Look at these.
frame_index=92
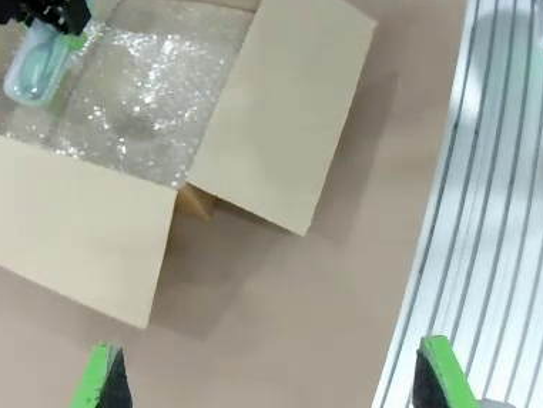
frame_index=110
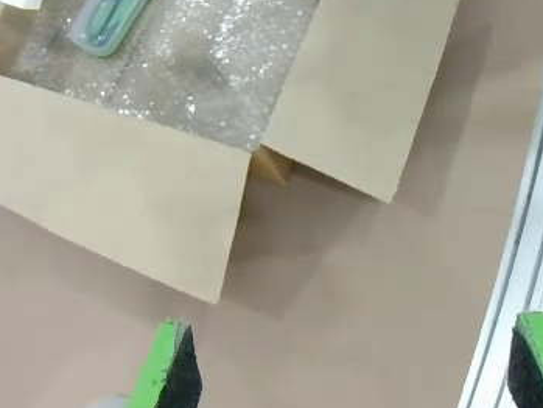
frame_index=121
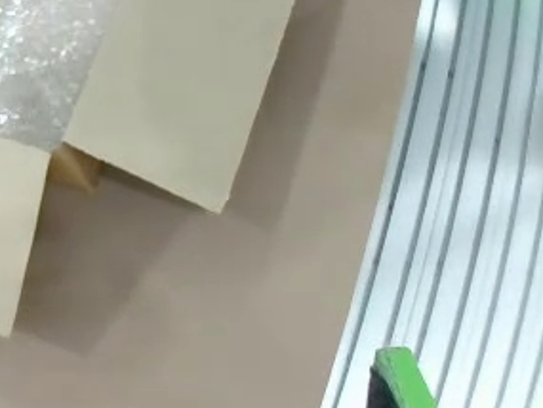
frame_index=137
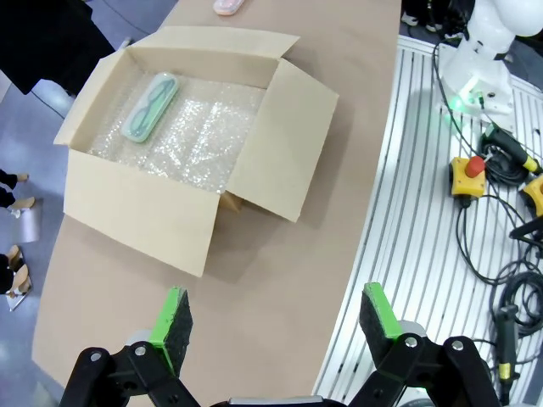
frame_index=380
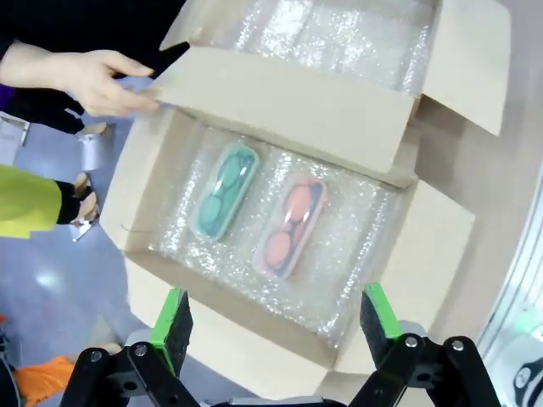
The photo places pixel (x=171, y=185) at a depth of 19.9in.
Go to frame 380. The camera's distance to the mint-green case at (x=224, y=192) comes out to 18.4in.
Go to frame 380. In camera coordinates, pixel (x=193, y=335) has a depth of 16.7in.
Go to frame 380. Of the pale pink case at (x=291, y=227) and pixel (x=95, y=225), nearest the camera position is the pale pink case at (x=291, y=227).
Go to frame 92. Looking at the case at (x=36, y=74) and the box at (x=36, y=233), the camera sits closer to the box.
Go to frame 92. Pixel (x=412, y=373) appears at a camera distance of 23.2in.
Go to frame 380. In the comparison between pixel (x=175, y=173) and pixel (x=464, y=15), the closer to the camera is pixel (x=464, y=15).
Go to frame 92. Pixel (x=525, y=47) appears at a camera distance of 27.3in.
